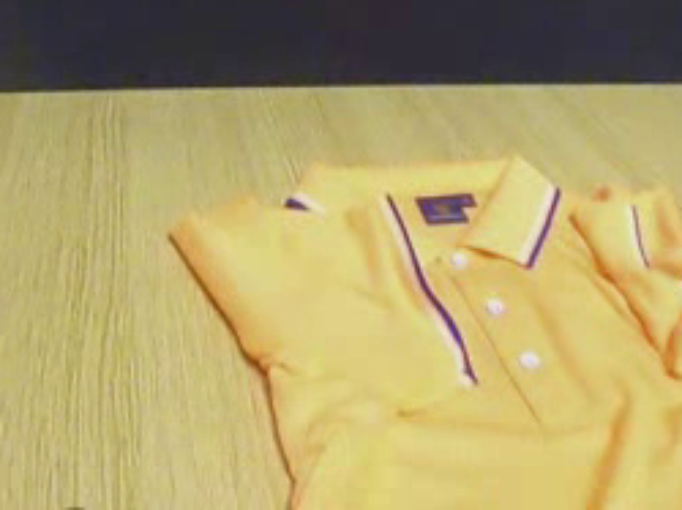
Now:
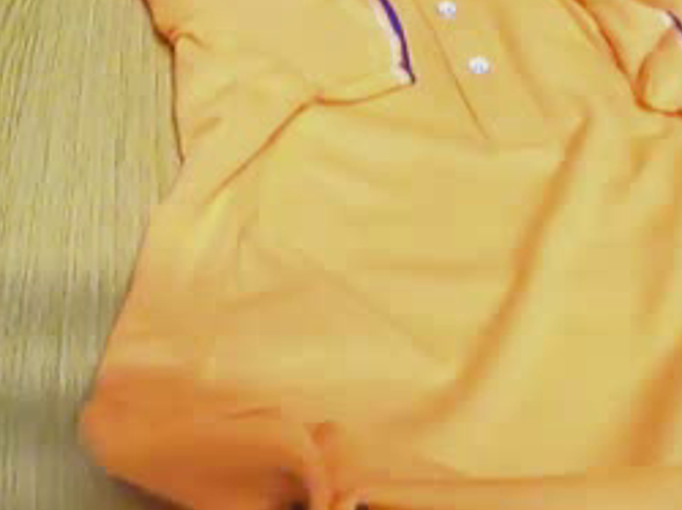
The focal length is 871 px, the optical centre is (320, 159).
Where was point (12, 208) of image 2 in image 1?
out of view
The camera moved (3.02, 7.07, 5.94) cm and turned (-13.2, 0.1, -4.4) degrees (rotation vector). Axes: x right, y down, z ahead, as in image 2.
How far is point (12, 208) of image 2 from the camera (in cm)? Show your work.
Same point in image 1: out of view, so can't triangulate
Depth by eye: about 29.7 cm
